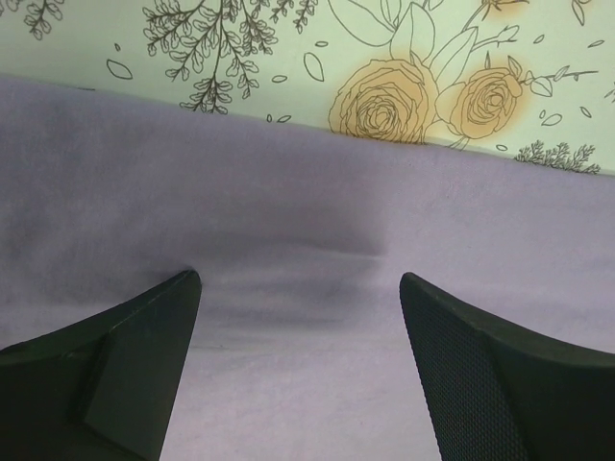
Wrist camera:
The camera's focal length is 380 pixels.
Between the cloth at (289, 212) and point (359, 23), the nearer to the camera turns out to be point (359, 23).
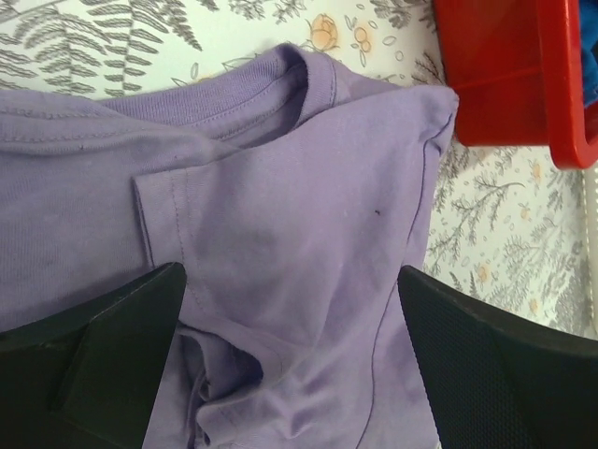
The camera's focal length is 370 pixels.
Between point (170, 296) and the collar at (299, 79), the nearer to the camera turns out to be point (170, 296).
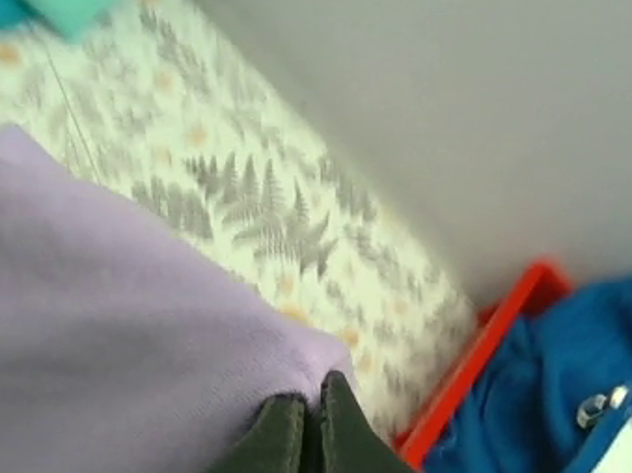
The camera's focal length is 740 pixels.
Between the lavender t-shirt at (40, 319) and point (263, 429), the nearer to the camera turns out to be point (263, 429).
